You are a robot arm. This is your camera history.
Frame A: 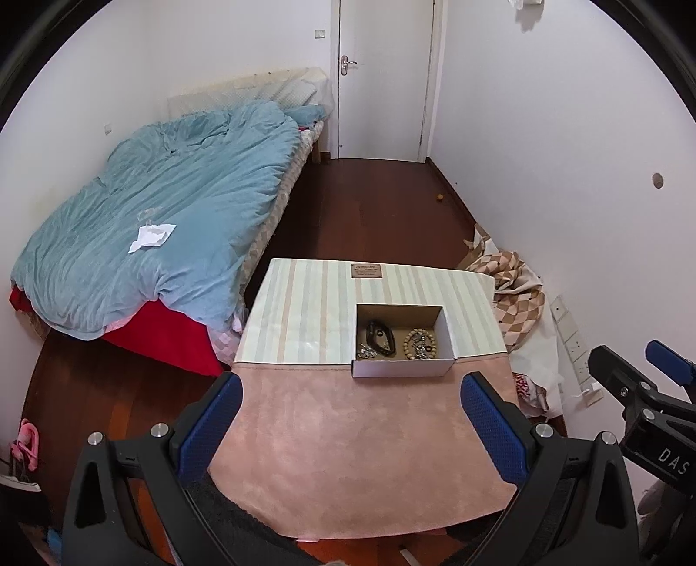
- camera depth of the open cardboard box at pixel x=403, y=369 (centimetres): 44.5
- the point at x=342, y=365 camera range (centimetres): 49.1
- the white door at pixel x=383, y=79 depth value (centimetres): 173.8
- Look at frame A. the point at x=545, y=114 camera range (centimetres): 69.4
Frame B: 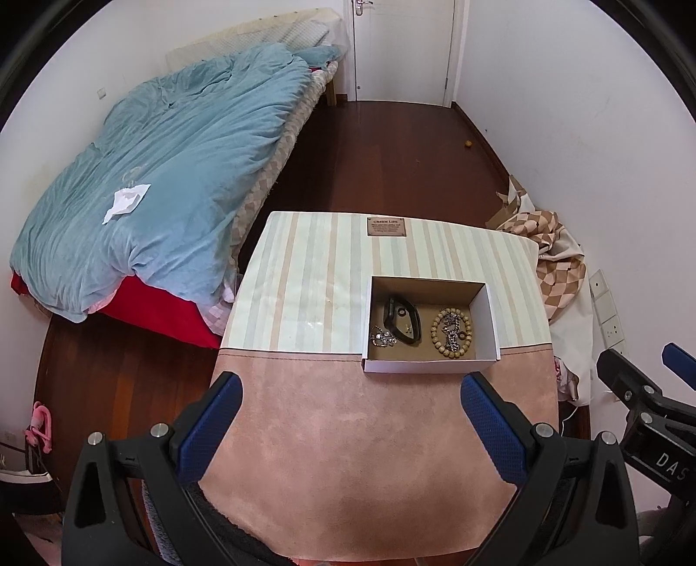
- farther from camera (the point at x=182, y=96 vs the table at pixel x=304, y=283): point at x=182, y=96
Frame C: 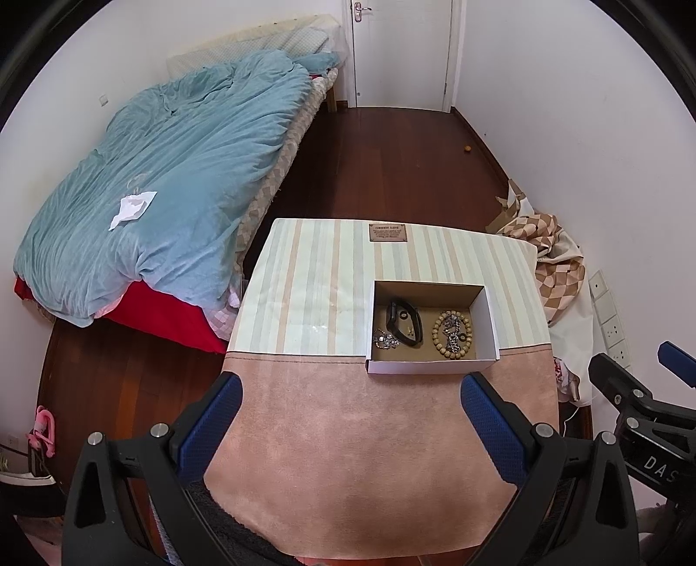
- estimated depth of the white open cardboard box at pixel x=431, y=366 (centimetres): 33.6
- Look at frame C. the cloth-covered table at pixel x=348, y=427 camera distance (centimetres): 34.3
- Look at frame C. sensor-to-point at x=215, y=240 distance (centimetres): 43.5
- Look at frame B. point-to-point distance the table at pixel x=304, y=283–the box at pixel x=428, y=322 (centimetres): 21.5
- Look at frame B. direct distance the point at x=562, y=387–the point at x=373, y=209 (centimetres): 104.4
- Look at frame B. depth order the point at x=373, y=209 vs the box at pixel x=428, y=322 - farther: point at x=373, y=209
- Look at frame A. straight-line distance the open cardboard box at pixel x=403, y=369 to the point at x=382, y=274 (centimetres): 27.6
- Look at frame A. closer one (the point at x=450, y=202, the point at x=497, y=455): point at x=497, y=455
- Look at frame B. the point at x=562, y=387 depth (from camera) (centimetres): 59.6
